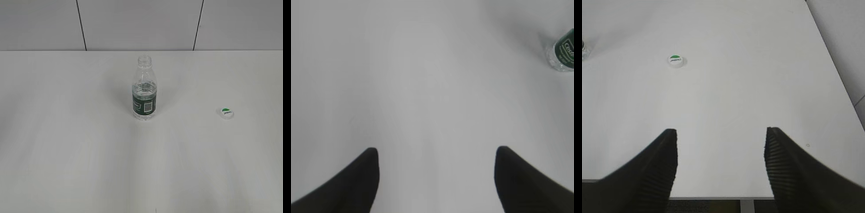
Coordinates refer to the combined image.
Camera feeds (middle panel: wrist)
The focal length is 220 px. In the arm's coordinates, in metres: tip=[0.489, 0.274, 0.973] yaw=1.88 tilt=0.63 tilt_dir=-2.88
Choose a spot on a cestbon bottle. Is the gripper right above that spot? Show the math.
Cestbon bottle: pixel (564, 50)
Going straight down, the gripper lands at: (429, 160)
Offset right in the image ≈ 0.214 m
Offset up in the image ≈ 0.172 m
Image right, in the arm's axes = (cos(yaw), sin(yaw)) = (cos(1.88), sin(1.88)) = (-0.304, 0.953)
Image up, in the arm's axes = (-sin(yaw), cos(yaw)) = (-0.953, -0.304)
Move = offset right * image right + offset up * image up = 0.214 * (-0.304, 0.953) + 0.172 * (-0.953, -0.304) = (-0.229, 0.152) m
Target = tip + move = (0.489, 0.274) + (-0.229, 0.152) = (0.260, 0.426) m
Length of the move = sqrt((-0.229)^2 + 0.152^2) = 0.275 m
Lined up (within 0.02 m)? 0.275 >= 0.02, so no
